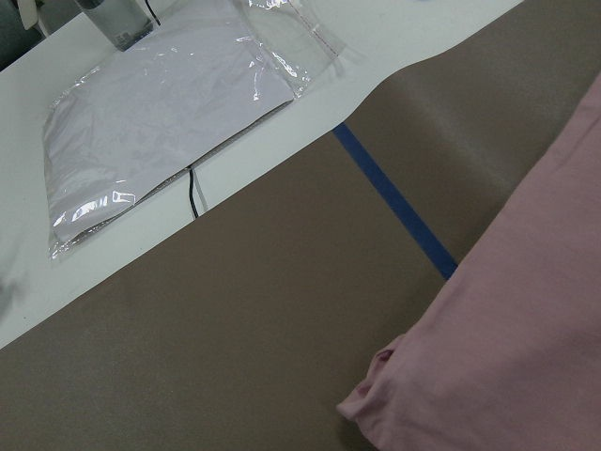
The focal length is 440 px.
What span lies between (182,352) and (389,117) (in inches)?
8.12

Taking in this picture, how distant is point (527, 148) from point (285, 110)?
294 mm

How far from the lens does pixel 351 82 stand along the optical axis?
473 mm

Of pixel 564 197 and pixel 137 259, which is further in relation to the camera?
pixel 137 259

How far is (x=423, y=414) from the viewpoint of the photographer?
0.21 m

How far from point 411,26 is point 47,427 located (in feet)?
1.62

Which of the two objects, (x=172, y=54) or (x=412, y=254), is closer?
(x=412, y=254)

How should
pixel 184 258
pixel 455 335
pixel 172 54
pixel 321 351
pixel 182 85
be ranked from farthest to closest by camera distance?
pixel 172 54 > pixel 182 85 > pixel 184 258 > pixel 321 351 > pixel 455 335

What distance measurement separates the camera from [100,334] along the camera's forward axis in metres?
0.31

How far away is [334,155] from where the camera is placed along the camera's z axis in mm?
302

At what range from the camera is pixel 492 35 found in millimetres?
298

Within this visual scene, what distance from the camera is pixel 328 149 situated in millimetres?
306

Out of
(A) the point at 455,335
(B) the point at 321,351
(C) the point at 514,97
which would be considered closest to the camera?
(A) the point at 455,335

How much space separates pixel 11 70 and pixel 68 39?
13.4cm

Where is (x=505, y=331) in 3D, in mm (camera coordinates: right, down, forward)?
(100, 50, 212)

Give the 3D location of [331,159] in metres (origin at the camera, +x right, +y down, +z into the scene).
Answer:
(0.021, -0.047, 0.301)

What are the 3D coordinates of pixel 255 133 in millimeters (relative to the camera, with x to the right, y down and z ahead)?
(-51, -106, 491)

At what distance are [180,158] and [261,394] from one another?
0.34 metres

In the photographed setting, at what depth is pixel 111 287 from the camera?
0.33 meters

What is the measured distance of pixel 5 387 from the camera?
1.049ft

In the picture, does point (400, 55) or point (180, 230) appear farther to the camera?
point (400, 55)

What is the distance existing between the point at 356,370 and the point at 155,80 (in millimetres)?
523

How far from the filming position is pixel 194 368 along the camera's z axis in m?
0.27
